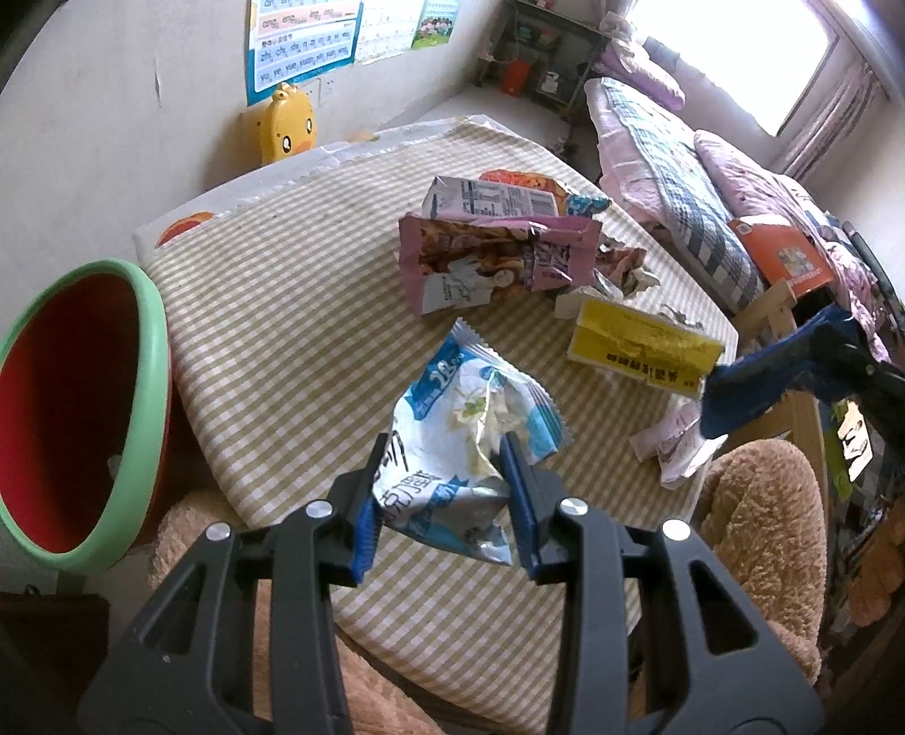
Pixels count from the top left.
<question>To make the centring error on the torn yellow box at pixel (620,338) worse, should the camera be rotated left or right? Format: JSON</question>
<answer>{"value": "left"}</answer>
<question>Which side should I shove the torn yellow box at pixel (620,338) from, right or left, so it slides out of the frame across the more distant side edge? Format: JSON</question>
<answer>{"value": "right"}</answer>
